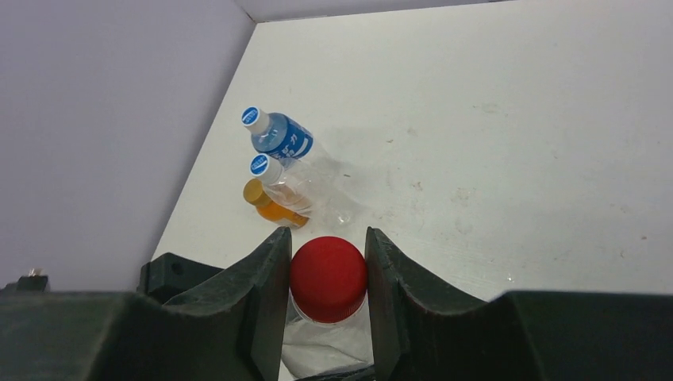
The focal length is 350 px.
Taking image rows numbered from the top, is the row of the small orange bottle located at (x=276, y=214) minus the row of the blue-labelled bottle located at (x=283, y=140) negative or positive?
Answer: positive
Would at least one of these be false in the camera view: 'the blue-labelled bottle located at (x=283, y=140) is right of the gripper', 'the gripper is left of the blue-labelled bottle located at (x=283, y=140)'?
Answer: yes
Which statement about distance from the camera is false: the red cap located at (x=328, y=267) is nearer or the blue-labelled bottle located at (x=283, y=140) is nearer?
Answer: the blue-labelled bottle is nearer
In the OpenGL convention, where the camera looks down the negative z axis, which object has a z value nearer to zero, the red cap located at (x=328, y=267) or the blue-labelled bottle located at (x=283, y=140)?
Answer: the red cap
